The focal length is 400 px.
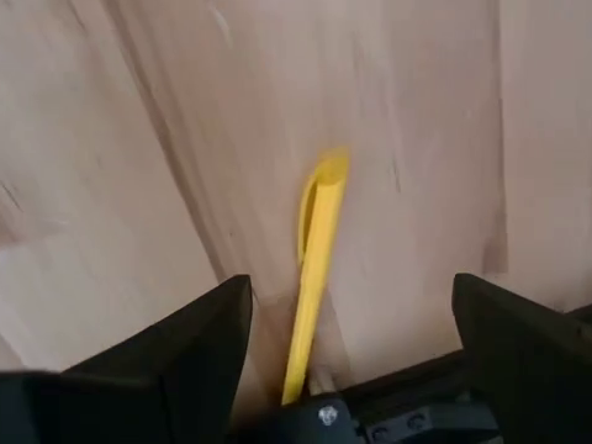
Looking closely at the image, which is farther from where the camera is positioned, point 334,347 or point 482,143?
point 334,347

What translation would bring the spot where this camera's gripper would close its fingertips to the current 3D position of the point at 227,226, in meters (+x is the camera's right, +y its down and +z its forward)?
(-0.046, -0.018, 0.065)

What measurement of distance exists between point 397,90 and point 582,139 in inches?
3.96

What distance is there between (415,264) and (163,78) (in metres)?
0.139

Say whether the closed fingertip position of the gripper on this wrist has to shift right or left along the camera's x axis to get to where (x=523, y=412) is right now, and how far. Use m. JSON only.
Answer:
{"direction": "right", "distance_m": 0.027}

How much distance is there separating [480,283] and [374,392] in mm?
142

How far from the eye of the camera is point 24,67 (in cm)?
14.1

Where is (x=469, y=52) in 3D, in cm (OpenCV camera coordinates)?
(7.2, -7.0, 16.1)

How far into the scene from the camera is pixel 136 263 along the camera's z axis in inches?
6.83

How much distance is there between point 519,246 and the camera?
0.203 m

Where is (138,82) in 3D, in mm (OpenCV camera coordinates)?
(-57, -51, 148)

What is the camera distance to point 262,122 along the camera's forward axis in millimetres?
160

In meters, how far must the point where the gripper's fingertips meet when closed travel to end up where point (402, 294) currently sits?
0.102

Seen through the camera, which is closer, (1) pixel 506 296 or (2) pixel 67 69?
(1) pixel 506 296

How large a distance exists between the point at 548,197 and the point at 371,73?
0.114 meters

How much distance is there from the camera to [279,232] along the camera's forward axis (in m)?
0.178

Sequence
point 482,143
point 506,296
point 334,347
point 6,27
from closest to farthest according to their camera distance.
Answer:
point 506,296
point 6,27
point 482,143
point 334,347

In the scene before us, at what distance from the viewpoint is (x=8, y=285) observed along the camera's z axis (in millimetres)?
169

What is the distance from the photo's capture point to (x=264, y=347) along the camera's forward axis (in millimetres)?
200

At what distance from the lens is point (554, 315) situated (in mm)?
77

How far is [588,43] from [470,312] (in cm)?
15.1

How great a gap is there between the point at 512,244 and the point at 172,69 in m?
0.180

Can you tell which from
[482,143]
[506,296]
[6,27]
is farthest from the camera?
[482,143]

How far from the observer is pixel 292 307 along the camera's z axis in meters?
0.195

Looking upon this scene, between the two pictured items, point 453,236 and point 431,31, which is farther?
point 453,236

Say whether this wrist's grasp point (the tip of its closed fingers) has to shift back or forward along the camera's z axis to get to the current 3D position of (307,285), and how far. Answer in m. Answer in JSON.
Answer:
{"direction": "forward", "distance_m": 0.075}

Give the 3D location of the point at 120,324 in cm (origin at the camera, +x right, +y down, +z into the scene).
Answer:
(-7.9, 4.6, 18.3)
